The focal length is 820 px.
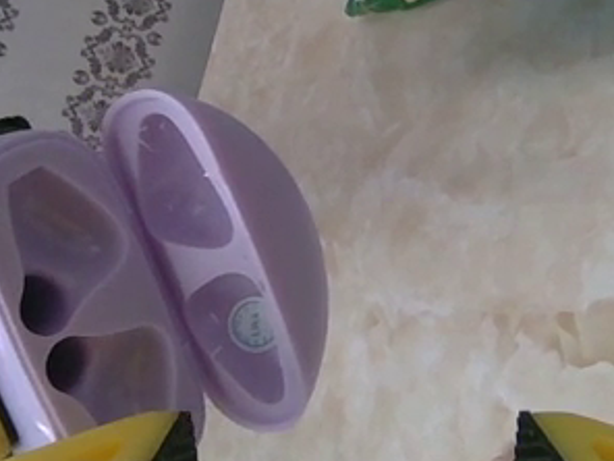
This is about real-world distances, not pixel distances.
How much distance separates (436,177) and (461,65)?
0.197ft

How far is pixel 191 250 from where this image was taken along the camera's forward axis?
0.375 ft

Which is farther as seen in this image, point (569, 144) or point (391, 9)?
point (391, 9)

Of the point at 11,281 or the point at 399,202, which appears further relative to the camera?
the point at 399,202

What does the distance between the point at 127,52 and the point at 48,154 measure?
0.717 meters

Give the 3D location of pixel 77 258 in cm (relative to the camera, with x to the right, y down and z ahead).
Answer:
(-3.1, 0.4, 11.2)

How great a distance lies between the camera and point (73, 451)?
0.083 m

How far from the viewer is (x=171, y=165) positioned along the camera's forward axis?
11.2 centimetres

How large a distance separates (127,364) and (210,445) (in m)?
0.463

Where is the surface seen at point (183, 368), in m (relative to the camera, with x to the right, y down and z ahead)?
(-0.017, 0.019, 0.120)

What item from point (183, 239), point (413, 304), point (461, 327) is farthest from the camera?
point (413, 304)

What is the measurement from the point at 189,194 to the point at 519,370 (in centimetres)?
25.2

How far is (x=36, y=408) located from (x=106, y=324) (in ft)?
0.043

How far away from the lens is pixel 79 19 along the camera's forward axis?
76.7 cm

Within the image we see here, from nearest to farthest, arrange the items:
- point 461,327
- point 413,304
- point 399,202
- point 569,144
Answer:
point 569,144 → point 461,327 → point 413,304 → point 399,202

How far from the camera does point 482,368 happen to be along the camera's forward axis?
353 millimetres

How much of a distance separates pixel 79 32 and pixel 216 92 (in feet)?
0.514

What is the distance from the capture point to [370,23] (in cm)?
50.9

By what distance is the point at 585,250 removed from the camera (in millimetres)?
316

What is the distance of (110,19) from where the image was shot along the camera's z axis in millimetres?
780

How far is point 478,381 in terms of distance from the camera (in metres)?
0.352

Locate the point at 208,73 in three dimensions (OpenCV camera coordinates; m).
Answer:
(-0.092, -0.146, 0.758)

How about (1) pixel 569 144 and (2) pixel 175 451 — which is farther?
(1) pixel 569 144
